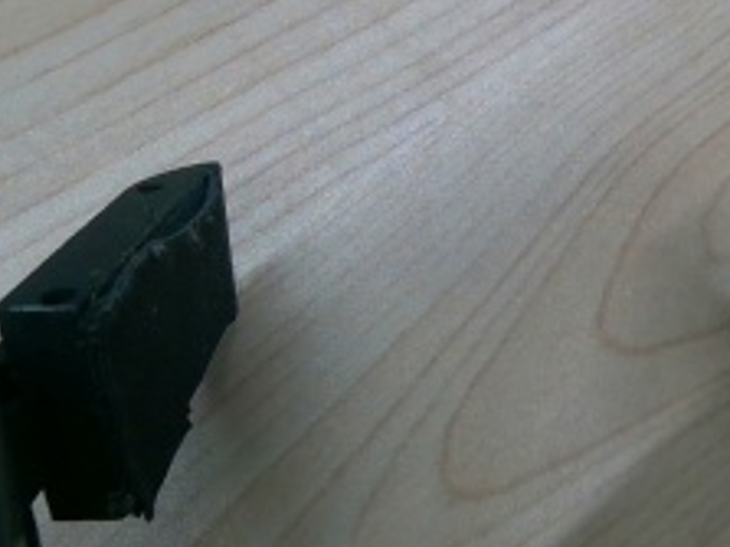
**What distance is the surface at 394,90 from the camera at? Measure in centimetres.**
11.9cm

**Which one is more in the foreground, the surface at 63,21 or the surface at 37,299?**
the surface at 37,299

**I'd like the distance from the camera to the surface at 682,417. Measure in centimetres.**
9.7cm

